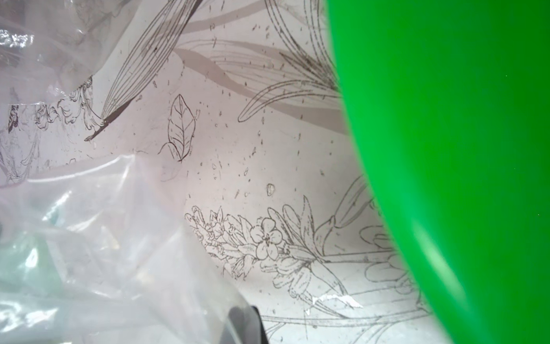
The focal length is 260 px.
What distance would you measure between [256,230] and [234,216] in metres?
0.017

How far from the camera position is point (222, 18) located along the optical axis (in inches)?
6.31

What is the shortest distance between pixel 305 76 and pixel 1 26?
0.232 meters

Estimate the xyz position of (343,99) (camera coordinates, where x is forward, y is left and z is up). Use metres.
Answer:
(0.127, -0.030, 0.031)

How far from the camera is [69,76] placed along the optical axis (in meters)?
0.233

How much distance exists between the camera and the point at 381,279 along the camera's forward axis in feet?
0.404

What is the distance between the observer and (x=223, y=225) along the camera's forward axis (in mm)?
167

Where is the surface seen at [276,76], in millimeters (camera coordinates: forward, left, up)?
(144, 0, 48)

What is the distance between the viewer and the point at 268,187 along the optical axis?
14.9 cm

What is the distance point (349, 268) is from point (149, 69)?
0.190 metres

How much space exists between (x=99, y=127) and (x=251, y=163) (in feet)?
0.609

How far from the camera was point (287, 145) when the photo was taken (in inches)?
5.59

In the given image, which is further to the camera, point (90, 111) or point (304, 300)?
point (90, 111)

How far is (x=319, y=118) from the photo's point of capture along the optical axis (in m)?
0.133

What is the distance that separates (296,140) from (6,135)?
0.557m

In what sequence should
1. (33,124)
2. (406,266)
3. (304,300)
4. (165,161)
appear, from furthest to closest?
(33,124), (165,161), (304,300), (406,266)

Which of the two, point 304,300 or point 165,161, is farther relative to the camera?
point 165,161

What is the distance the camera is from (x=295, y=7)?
13.7 centimetres

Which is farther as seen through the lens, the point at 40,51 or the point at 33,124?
the point at 33,124

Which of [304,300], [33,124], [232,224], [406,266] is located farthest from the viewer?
[33,124]

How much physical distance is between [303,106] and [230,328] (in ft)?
0.322

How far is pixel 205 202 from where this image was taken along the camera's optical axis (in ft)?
0.570

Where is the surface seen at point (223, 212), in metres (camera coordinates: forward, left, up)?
(0.166, 0.034, -0.024)
